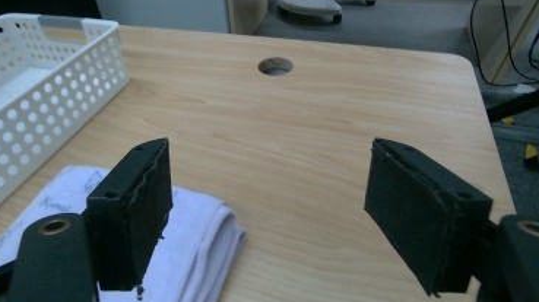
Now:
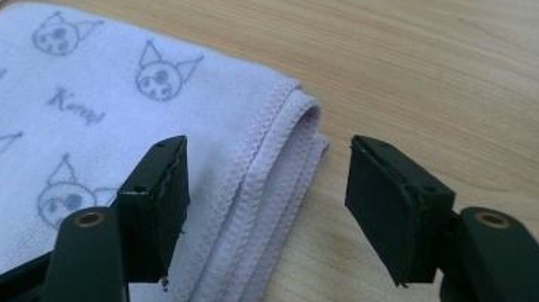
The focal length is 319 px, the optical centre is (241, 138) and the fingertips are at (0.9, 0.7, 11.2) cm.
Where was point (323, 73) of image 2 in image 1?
[245, 192]
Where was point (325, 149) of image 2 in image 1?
[242, 234]
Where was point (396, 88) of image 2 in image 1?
[285, 197]
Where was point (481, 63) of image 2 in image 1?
[329, 179]
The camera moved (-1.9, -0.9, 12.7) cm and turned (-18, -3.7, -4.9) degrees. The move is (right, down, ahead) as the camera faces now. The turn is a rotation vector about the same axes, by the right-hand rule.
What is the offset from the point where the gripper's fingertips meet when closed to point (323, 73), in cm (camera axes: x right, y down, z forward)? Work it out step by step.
Match in image 1: (245, 192)
Lens distortion: small
Corrected for the turn = (245, 192) rotated by (18, 3.7, 4.9) degrees = (265, 92)
Shift in x = 265 − 323 = -58 px
Pixels from centre = 265 − 241 = 24 px
Depth = (focal length × move right − pixels from centre × move ahead) ÷ shift = (319 × (-1.9) − 24 × 12.7) ÷ (-58) = (-606.1 − 304.8) ÷ (-58) = -910.9 ÷ (-58) = 15.7 cm
Right of the camera = (x − centre x) × depth ÷ focal length = (323 − 241) × 15.7 ÷ 319 = 4.0 cm
Down from the camera = (y − centre y) × depth ÷ focal length = (73 − 138) × 15.7 ÷ 319 = -3.2 cm
Offset = (right, down, depth) − fingertips = (4.0, -3.2, 15.7) − (0.9, 0.7, 11.2) = (3.1, -3.9, 4.5) cm
Between the fingers? no
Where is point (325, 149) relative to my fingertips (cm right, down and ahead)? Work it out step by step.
Match in image 1: (242, 234)
Lens distortion: small
Corrected for the turn = (242, 234) rotated by (18, 3.7, 4.9) degrees = (259, 132)
Shift in x = 259 − 325 = -66 px
Pixels from centre = 259 − 241 = 18 px
Depth = (focal length × move right − pixels from centre × move ahead) ÷ shift = (319 × (-1.9) − 18 × 12.7) ÷ (-66) = (-606.1 − 228.6) ÷ (-66) = -834.7 ÷ (-66) = 12.6 cm
Right of the camera = (x − centre x) × depth ÷ focal length = (325 − 241) × 12.6 ÷ 319 = 3.3 cm
Down from the camera = (y − centre y) × depth ÷ focal length = (149 − 138) × 12.6 ÷ 319 = 0.4 cm
Offset = (right, down, depth) − fingertips = (3.3, 0.4, 12.6) − (0.9, 0.7, 11.2) = (2.4, -0.3, 1.4) cm
Between the fingers? maybe
